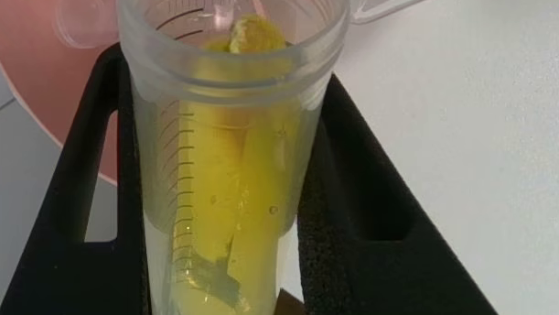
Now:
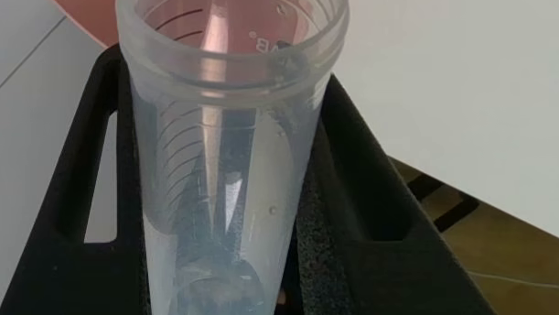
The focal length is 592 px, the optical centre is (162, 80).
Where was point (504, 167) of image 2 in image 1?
out of view
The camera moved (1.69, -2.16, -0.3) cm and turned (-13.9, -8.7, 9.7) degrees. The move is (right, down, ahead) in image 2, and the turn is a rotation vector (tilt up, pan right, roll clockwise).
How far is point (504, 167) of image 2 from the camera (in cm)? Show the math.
Match in image 1: out of view, so can't triangulate
Estimated depth ≈ 31.5 cm
